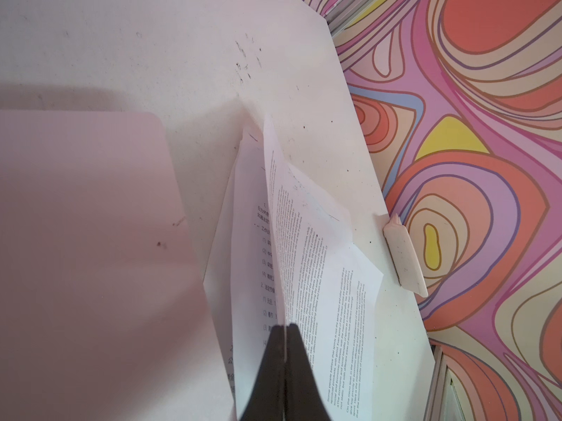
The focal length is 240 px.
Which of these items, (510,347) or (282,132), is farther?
(510,347)

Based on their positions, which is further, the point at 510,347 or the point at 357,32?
the point at 357,32

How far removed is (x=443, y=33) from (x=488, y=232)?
35.6cm

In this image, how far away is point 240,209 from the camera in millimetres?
212

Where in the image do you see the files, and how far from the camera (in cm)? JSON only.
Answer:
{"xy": [324, 277], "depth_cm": 27.5}

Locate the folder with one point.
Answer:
(50, 237)

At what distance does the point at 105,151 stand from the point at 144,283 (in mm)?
61

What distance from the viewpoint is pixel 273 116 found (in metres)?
0.280

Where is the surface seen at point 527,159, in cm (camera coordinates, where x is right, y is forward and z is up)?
(41.0, 39.1, 8.0)

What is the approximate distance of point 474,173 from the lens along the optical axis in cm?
43.8

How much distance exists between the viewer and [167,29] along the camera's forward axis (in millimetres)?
200

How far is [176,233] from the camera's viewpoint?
0.125 meters

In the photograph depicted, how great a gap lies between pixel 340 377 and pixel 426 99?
486 millimetres

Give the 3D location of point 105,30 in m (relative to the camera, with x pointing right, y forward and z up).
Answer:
(-0.123, 0.162, 0.118)

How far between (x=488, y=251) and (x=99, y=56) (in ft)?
2.008

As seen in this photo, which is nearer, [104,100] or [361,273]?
[104,100]

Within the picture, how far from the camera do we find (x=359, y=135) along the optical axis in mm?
473

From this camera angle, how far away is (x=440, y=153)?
467 millimetres

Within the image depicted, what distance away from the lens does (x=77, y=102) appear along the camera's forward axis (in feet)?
0.464
